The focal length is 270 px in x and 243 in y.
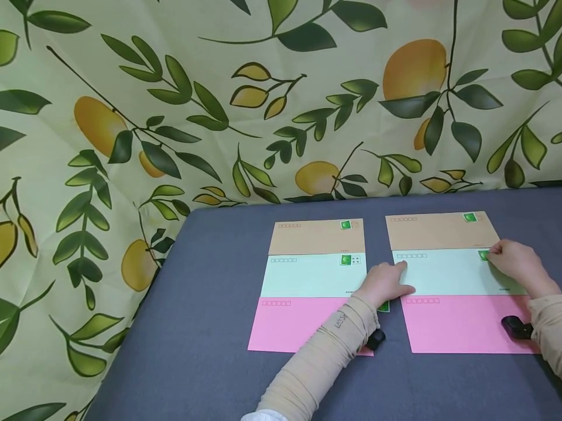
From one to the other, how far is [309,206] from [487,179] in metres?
0.441

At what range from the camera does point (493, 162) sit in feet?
1.902

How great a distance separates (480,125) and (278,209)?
0.506 metres

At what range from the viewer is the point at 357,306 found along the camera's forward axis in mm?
411

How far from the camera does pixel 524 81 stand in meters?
0.427

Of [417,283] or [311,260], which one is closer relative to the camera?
[417,283]

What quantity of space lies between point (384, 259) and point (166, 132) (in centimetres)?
56.1

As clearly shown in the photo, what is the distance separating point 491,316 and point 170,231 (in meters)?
0.712

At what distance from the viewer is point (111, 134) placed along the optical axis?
0.553 metres

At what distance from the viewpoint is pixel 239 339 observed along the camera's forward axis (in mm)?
515

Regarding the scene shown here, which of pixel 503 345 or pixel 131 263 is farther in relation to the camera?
pixel 131 263

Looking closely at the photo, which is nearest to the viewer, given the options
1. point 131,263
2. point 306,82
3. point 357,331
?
point 357,331

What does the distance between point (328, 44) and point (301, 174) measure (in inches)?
11.97

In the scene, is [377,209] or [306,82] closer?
[306,82]

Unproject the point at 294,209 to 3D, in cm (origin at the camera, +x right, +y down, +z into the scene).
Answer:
(3.8, -0.2, 73.1)

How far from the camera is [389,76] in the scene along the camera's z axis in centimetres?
44.2

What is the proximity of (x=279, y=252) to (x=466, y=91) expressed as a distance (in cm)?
51.6

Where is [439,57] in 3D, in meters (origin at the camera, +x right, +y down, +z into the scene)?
(0.243, -0.259, 0.394)

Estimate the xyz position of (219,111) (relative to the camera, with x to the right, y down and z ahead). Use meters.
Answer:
(-0.120, -0.217, 0.552)

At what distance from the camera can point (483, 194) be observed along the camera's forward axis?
0.621 metres

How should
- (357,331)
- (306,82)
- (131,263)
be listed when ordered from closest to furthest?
(357,331)
(306,82)
(131,263)

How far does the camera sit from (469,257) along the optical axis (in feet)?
1.671

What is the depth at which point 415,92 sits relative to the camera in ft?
1.437
